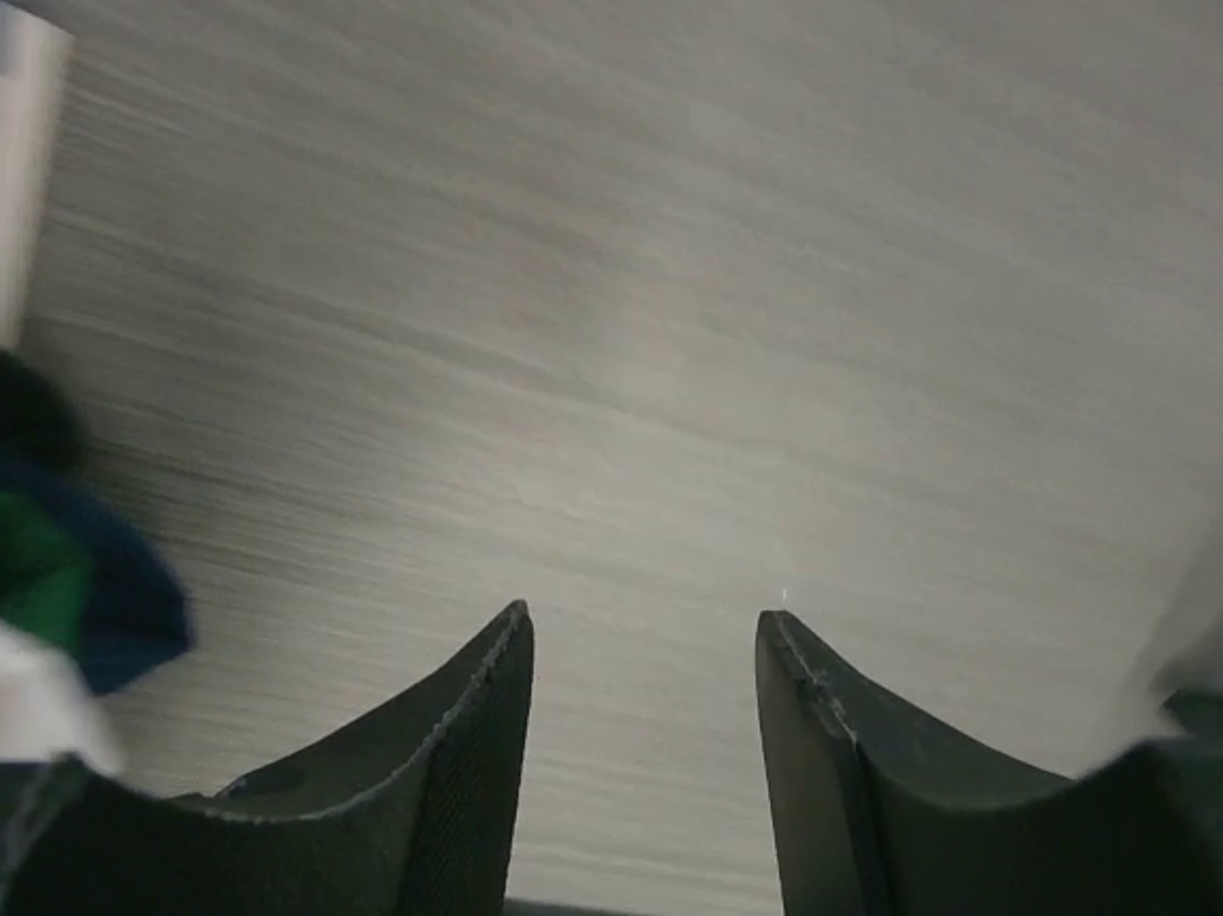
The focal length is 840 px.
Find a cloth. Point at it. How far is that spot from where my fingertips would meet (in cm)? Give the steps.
Where the fingertips would meet: at (651, 619), depth ≈ 14.9 cm
Cloth: at (135, 624), depth ≈ 24.4 cm
Forward = object depth − fingertip depth = 24.4 − 14.9 = 9.5 cm
Right of the fingertips ≈ -15.4 cm
Down from the fingertips ≈ 1.3 cm
Distance = √(forward² + right² + down²) = √(9.5² + (-15.4)² + 1.3²) = 18.1 cm
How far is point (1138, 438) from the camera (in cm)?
35.8
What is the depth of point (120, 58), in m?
0.241
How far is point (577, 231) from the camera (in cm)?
28.3
